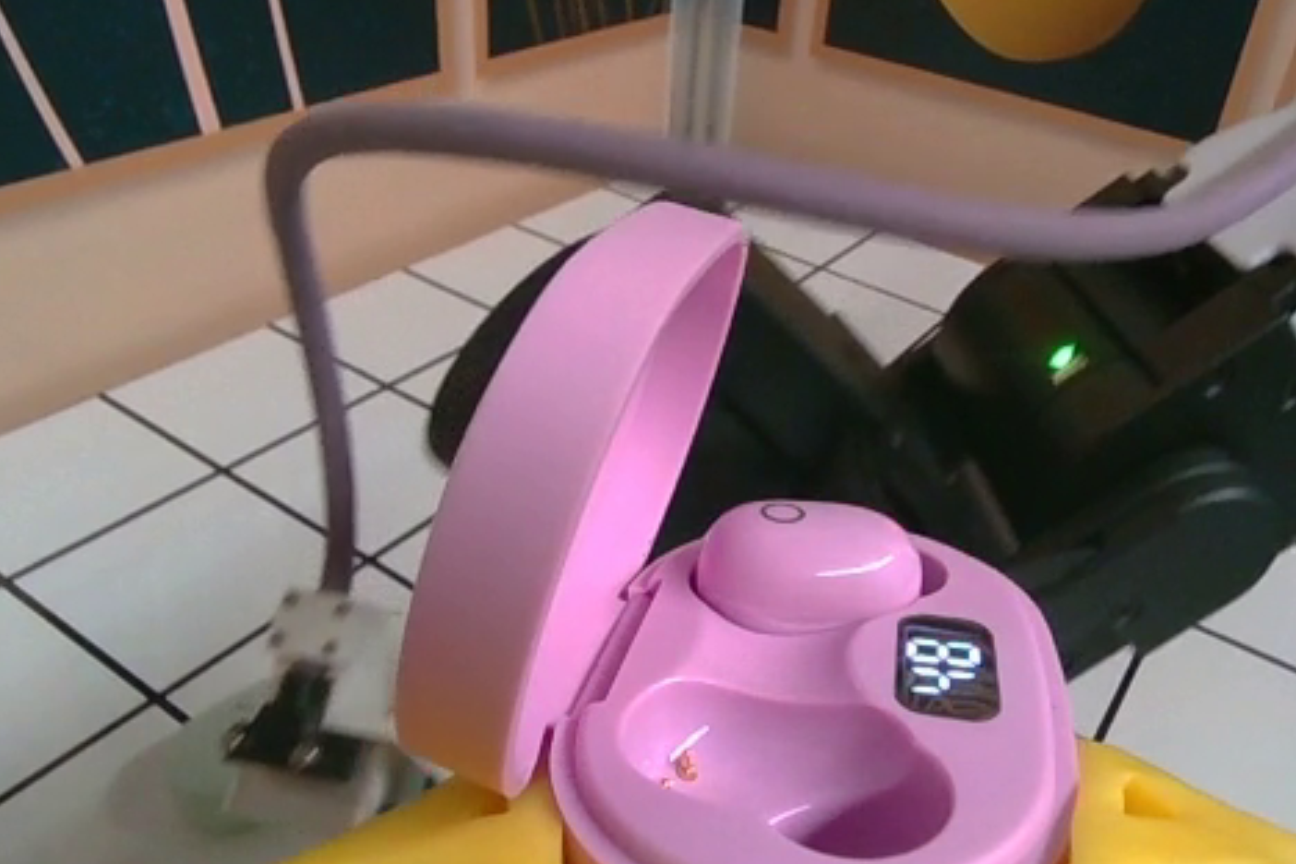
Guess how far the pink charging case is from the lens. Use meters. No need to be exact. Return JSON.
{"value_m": 0.09}
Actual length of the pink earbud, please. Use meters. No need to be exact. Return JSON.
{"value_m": 0.02}
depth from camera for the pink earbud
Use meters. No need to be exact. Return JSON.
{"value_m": 0.10}
